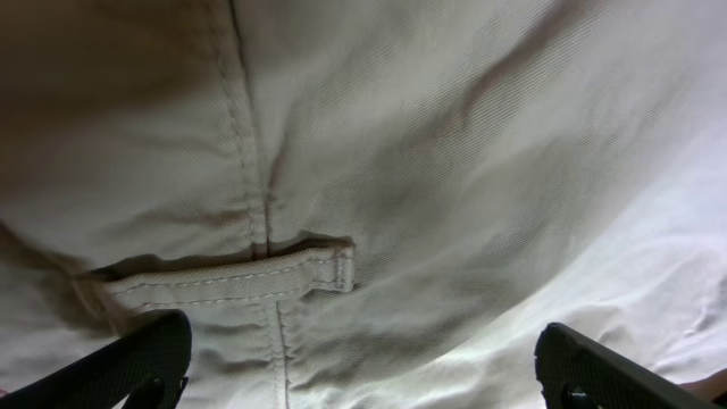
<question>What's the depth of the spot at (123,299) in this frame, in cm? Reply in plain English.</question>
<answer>The scene depth at the spot at (123,299) is 8cm.</answer>
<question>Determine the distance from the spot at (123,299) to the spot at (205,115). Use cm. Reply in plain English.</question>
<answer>The 3D distance between the spot at (123,299) and the spot at (205,115) comes to 5cm.</answer>
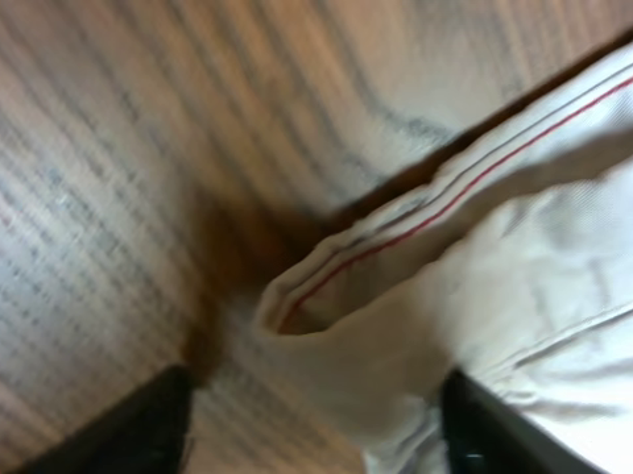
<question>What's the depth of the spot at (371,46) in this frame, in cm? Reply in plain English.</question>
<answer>The scene depth at the spot at (371,46) is 8cm.</answer>
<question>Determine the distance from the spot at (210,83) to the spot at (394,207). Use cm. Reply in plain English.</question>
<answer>The 3D distance between the spot at (210,83) and the spot at (394,207) comes to 4cm.</answer>
